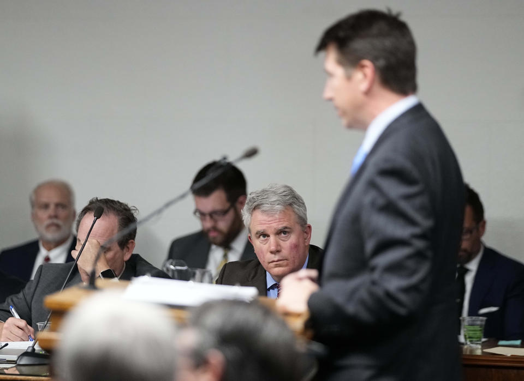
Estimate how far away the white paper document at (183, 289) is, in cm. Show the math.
Edge pixels: (126, 286), (252, 299)
True span parallel to the image plane ~ 29.0 cm
Span in the image = sqrt((252 - 126)**2 + (299 - 286)**2) = 127 px
Focal length ~ 1570 px
Depth = focal length * true span / span in the image = 1570 * 29.0 / 127 = 358.5 cm
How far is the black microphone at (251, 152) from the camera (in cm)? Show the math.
Edge pixels: (241, 157), (258, 148)
True span parallel to the image plane ~ 5.3 cm
Span in the image = sqrt((258 - 241)**2 + (157 - 148)**2) = 19 px
Depth = focal length * true span / span in the image = 1570 * 5.3 / 19 = 437.9 cm
